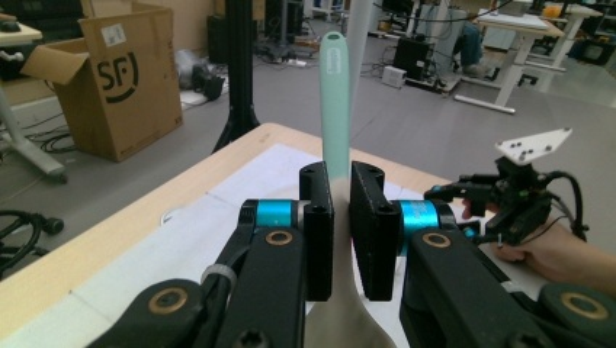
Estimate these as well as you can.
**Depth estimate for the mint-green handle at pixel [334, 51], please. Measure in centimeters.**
12.9 cm

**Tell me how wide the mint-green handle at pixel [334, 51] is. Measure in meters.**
0.011 m

